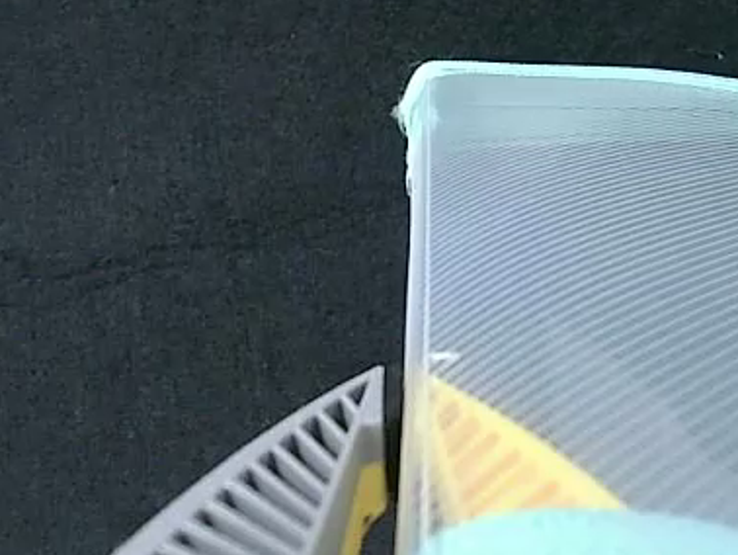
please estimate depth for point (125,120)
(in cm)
It's 31.5 cm away.

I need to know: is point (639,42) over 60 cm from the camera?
no

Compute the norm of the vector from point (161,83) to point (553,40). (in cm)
Close to 13.6 cm.

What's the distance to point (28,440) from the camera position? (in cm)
Approximately 28.9 cm.

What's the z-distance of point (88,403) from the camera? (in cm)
About 28.8 cm.

